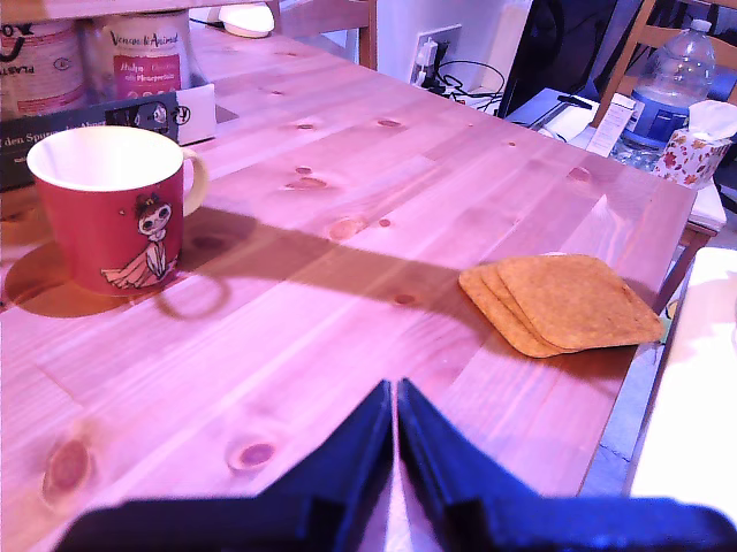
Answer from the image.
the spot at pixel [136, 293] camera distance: 34.2 cm.
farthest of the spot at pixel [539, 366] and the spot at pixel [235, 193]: The spot at pixel [235, 193].
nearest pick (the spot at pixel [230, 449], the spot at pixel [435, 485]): The spot at pixel [435, 485].
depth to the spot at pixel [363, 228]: 45.2 cm.
